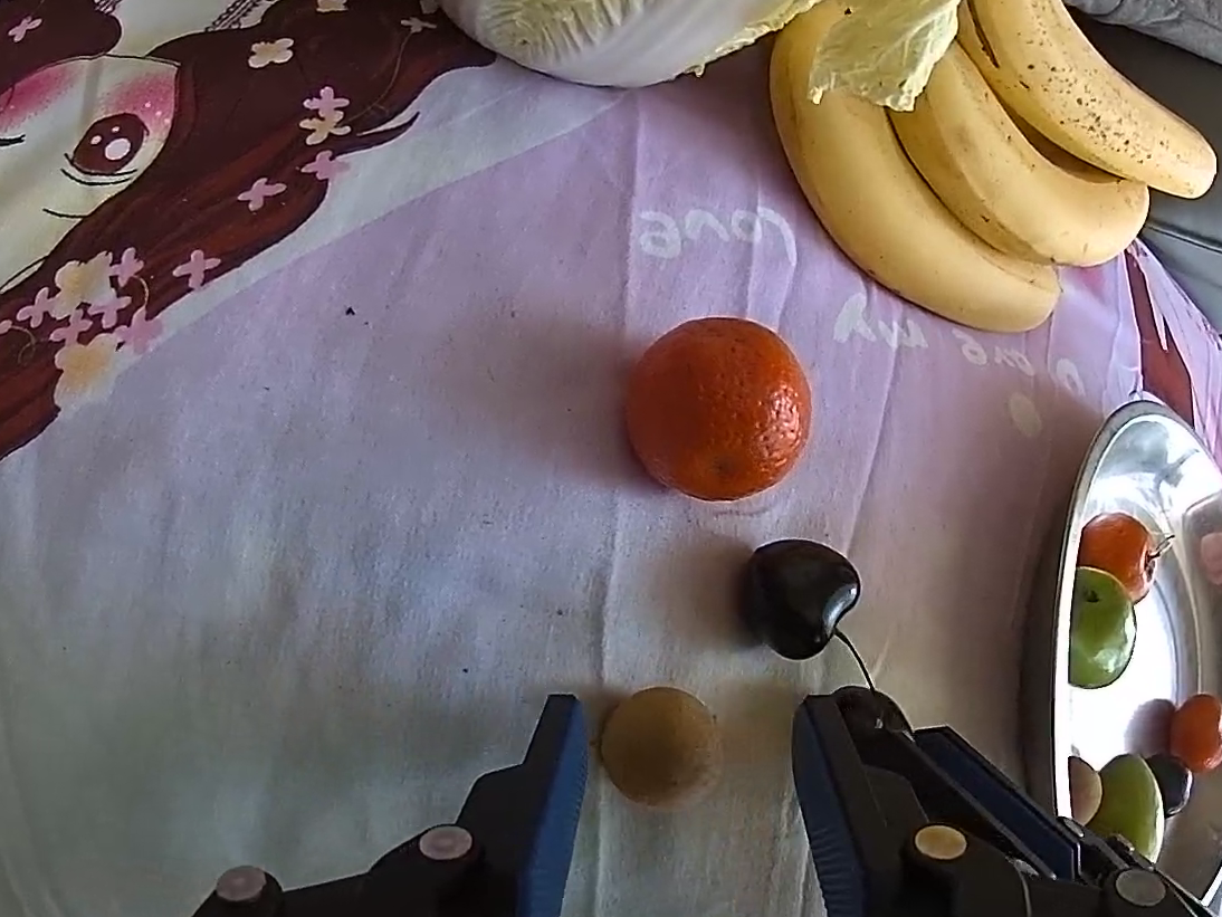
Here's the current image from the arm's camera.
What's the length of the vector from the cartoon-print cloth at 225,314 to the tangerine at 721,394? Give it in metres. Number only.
0.104
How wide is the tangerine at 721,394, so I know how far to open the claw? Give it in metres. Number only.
0.039
